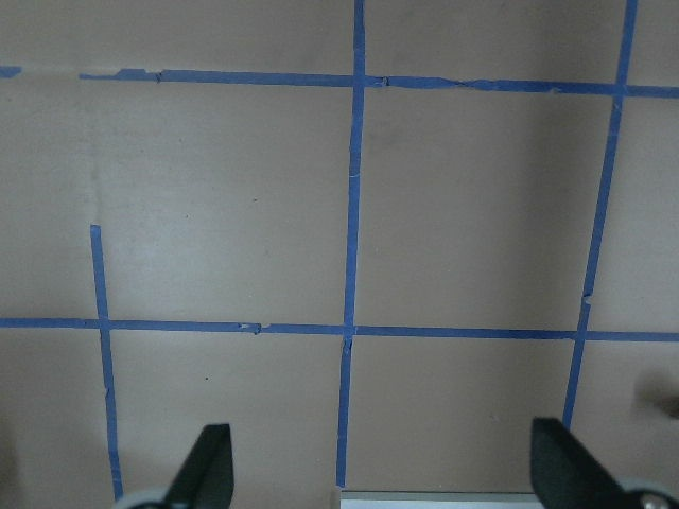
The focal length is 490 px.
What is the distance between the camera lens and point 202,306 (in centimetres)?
49.2

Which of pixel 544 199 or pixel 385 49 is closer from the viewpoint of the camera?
pixel 385 49

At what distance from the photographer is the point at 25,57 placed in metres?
0.435

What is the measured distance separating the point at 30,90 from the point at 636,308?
614 millimetres

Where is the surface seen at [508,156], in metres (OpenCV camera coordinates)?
(0.155, -0.091, 0.459)

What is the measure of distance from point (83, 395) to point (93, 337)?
67mm

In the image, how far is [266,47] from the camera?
435 millimetres

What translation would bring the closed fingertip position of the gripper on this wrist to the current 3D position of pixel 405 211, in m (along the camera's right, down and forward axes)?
(0.049, -0.099, 0.311)

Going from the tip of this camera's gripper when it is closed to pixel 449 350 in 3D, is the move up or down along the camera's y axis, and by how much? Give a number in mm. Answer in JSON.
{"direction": "down", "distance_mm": 41}

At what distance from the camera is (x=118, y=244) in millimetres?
476

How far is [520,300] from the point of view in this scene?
19.44 inches

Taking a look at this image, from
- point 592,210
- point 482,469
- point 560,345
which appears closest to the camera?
point 592,210

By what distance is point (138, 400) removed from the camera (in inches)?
20.33

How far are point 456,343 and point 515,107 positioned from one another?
0.770 feet

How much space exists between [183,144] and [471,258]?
29.4 cm

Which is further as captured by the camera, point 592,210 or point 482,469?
point 482,469

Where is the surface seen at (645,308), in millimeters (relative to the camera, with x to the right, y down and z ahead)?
(307, 54, 496)

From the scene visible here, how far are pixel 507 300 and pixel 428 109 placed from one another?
203 millimetres

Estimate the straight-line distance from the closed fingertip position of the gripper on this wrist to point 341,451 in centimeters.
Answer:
40.4

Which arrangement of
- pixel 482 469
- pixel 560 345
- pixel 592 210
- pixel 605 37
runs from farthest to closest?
pixel 482 469, pixel 560 345, pixel 592 210, pixel 605 37

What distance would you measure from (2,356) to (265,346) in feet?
0.887

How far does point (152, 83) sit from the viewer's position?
44.1 centimetres

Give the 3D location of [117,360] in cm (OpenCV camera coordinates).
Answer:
(-23.0, 10.8, 50.5)

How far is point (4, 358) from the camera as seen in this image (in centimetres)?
50.3

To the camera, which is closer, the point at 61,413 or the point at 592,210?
the point at 592,210

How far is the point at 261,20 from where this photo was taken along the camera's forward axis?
0.429 metres

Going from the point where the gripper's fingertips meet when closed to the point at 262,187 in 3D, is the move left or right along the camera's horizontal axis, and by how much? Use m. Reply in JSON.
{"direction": "left", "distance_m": 0.086}
